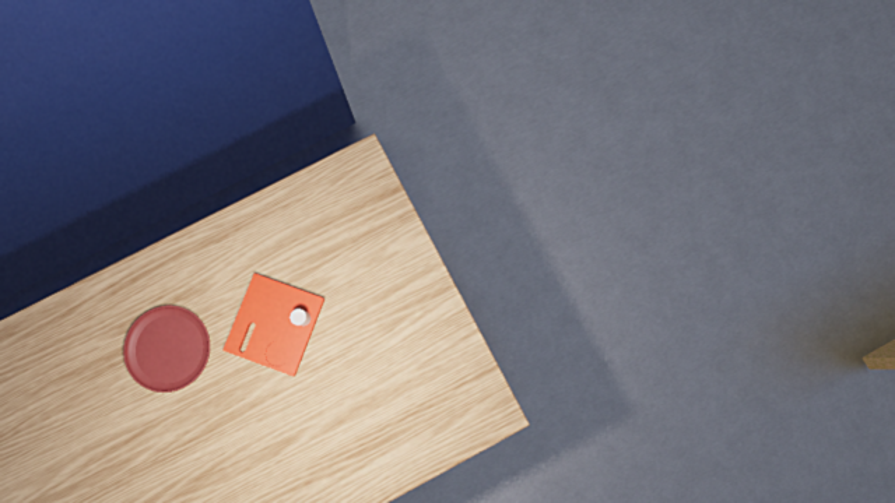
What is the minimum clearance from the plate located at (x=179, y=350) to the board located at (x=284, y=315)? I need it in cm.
2.1
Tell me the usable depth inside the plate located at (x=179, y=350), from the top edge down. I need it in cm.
1.0
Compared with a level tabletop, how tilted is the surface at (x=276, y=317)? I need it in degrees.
0
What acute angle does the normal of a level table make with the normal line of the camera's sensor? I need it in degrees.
9
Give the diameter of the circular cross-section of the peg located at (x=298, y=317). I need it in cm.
2.5
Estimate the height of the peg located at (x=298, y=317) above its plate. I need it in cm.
4.2
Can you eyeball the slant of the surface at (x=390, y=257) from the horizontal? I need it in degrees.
0
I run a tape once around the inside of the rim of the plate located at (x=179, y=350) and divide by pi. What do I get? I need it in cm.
13.7
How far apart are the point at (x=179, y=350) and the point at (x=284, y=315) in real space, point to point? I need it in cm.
18.6
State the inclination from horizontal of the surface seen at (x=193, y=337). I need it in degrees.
1
